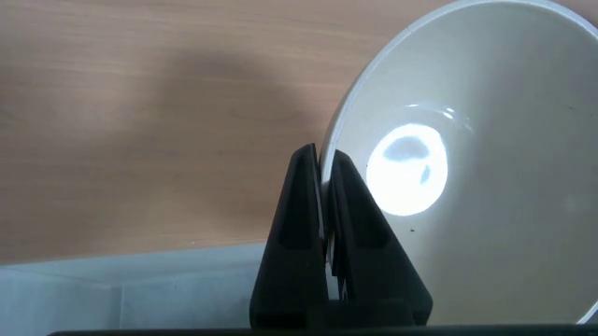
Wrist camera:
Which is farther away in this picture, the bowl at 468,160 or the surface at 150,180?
The surface at 150,180.
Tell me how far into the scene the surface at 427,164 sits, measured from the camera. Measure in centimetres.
Around 18.0 cm.
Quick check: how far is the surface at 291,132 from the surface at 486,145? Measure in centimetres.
Around 15.2 cm.
